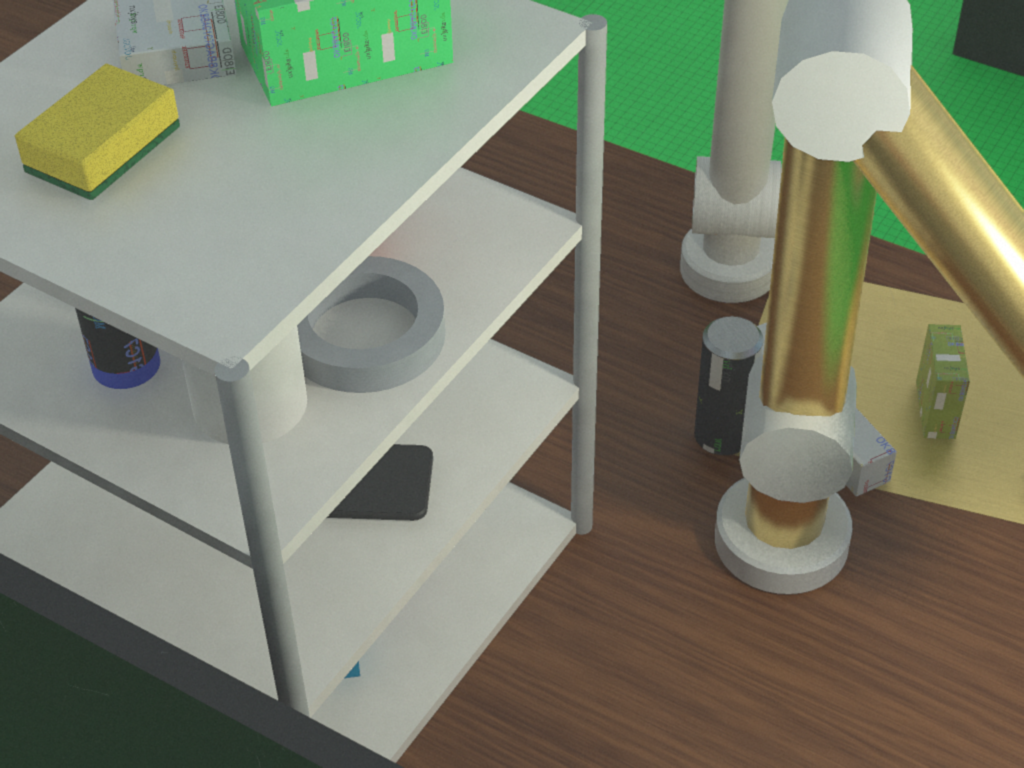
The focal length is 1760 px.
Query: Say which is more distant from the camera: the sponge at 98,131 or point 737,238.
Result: point 737,238
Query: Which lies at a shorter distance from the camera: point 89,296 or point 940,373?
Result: point 89,296
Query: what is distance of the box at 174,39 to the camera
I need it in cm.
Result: 113 centimeters
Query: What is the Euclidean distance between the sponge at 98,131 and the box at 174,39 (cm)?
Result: 10 centimeters
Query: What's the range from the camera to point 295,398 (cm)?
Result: 116 centimeters
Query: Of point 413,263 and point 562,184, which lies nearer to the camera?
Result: point 413,263
